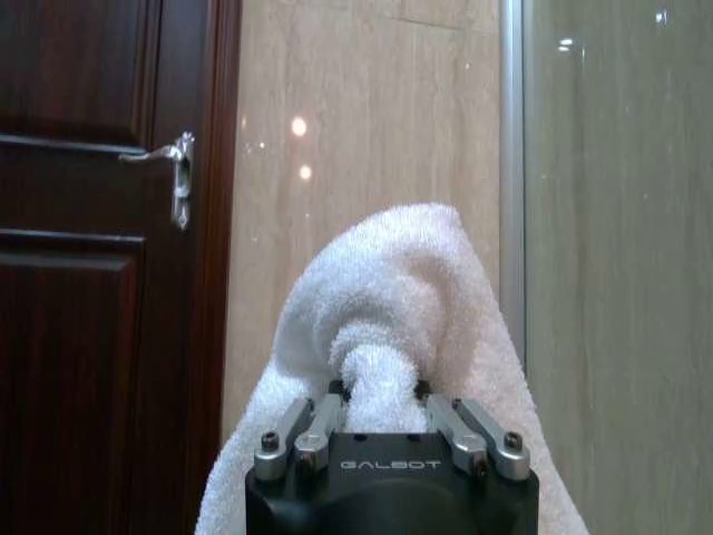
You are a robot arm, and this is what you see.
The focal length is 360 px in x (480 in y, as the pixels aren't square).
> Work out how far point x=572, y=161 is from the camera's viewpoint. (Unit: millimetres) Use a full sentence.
In this image, the depth of point x=572, y=161 is roughly 784 millimetres.
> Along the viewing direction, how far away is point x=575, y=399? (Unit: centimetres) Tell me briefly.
Point x=575, y=399 is at a depth of 75.5 centimetres.
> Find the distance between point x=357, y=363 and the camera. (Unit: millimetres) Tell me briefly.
Point x=357, y=363 is at a depth of 178 millimetres.
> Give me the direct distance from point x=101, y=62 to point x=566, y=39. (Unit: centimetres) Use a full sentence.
Measured in 3D, the distance from point x=101, y=62 to point x=566, y=39 is 100.8 centimetres.
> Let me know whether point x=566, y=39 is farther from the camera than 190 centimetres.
no
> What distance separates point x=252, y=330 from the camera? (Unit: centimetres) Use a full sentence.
The estimated depth of point x=252, y=330 from the camera is 71.6 centimetres.
